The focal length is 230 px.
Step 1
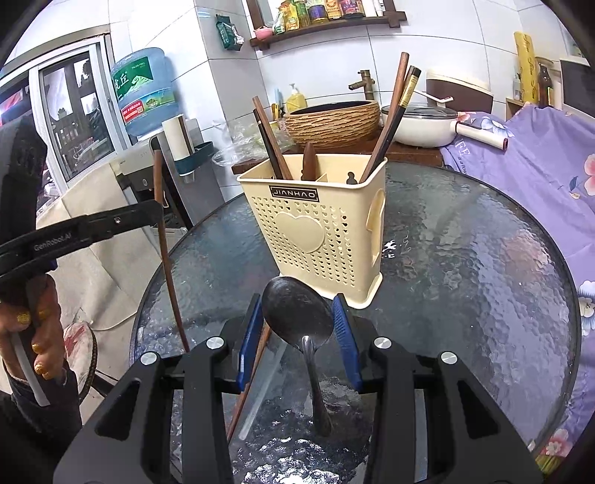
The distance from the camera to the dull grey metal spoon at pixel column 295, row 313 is 11.5 cm.
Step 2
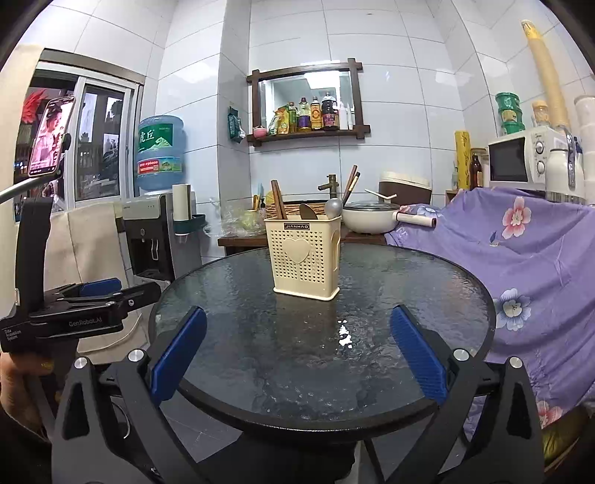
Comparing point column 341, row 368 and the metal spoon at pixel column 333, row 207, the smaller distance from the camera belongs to point column 341, row 368.
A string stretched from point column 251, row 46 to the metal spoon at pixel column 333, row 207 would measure 166.5 cm.
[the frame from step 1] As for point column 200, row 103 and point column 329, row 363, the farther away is point column 200, row 103.
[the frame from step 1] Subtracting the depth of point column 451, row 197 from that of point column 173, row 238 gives 58.5 cm.
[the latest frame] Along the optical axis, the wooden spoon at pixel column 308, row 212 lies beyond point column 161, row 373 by 38.1 cm.
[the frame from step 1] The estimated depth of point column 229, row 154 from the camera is 85.8 cm.
